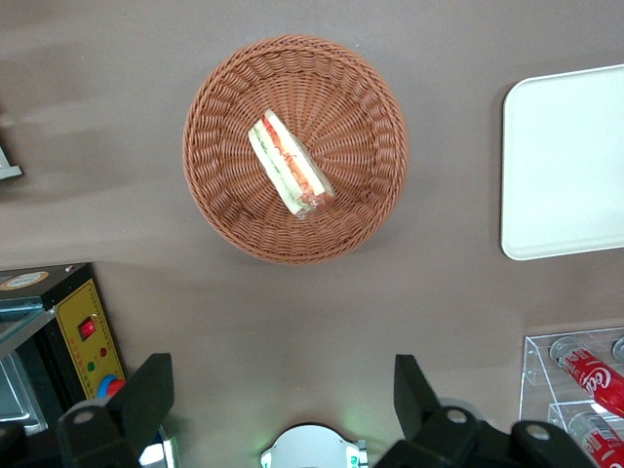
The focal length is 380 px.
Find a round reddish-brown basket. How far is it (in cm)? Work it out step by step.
Position in the image: (356, 102)
Edges: (294, 35), (294, 263)
Size in pixels = 263 - 35 = 228 px
Physical size ~ 29.0 cm
Distance = focal length * physical size / size in pixels = 380 * 29.0 / 228 = 48.3 cm
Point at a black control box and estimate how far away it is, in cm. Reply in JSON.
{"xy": [58, 332], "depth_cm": 50.5}
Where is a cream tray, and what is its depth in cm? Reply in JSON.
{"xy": [565, 166], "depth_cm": 54.6}
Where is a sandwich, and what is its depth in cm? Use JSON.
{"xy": [290, 164], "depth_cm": 45.0}
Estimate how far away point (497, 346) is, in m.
0.647
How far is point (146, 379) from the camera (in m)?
0.126
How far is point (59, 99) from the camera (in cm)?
51.8
